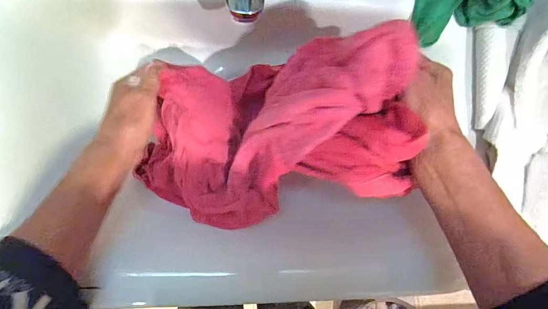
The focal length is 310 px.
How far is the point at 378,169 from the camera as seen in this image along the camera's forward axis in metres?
0.275

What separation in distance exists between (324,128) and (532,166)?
0.821ft

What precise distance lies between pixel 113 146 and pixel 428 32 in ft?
1.112

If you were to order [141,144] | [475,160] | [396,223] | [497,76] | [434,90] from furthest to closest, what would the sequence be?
[396,223]
[497,76]
[141,144]
[434,90]
[475,160]

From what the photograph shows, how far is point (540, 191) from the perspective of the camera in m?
0.329

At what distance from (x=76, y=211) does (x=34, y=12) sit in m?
0.203

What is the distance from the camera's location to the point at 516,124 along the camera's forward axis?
0.330 m

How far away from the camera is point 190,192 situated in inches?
13.00

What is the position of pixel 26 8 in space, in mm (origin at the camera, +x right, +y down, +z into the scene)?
(-236, -139, 299)

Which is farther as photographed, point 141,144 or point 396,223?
point 396,223

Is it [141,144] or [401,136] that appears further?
[141,144]

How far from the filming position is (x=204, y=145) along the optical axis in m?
0.306

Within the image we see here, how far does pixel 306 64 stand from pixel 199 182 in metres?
0.159

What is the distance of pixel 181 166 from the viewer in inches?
12.83

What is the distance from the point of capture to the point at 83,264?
0.261m

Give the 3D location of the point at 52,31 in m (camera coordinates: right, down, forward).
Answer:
(-0.221, -0.123, 0.313)

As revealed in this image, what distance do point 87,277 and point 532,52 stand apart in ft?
1.505

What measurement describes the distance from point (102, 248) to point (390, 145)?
0.908 feet

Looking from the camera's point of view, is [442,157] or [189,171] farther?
[189,171]

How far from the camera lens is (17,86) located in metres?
0.309

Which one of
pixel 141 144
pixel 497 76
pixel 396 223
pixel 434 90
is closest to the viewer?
pixel 434 90

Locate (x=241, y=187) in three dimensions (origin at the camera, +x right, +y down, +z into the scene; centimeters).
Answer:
(-3.3, 3.3, 31.7)

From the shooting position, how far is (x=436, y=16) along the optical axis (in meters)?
0.331
